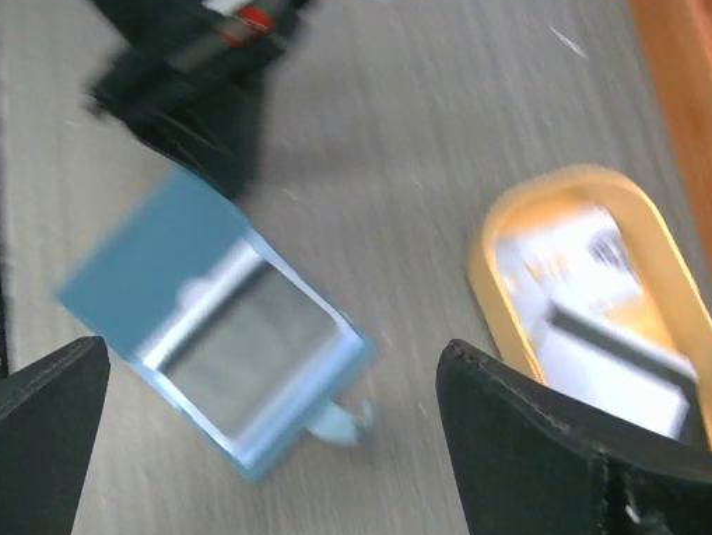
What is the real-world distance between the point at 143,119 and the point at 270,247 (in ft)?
0.346

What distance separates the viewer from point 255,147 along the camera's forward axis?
0.296 meters

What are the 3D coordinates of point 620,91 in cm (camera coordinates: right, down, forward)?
(16.5, -11.1, 40.7)

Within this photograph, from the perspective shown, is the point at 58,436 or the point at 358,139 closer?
the point at 58,436

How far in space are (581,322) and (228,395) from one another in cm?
19.6

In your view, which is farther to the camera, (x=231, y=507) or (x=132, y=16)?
(x=231, y=507)

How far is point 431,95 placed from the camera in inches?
15.35

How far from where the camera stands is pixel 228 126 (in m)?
0.273

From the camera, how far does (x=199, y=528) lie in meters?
0.312

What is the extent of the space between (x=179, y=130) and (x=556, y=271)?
21.9 centimetres

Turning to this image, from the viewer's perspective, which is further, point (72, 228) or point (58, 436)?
point (72, 228)

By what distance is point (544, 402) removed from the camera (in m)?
0.103

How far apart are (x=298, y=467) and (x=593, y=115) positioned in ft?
0.922

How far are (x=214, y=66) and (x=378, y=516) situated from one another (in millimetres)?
241

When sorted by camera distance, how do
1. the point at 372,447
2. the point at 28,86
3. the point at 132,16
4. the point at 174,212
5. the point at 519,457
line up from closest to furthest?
1. the point at 519,457
2. the point at 132,16
3. the point at 174,212
4. the point at 372,447
5. the point at 28,86

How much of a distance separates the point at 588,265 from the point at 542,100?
4.42 inches

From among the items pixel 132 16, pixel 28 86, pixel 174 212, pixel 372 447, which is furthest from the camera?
pixel 28 86

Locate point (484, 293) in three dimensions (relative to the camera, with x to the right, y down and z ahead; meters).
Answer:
(0.070, 0.015, 0.347)

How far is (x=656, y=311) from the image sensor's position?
359 mm

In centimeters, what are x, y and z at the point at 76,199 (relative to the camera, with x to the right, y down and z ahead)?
(-16.7, -4.1, 34.4)

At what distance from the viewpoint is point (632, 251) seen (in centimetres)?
36.8

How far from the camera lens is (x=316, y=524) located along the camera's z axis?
32.1 centimetres

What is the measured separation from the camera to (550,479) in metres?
0.091
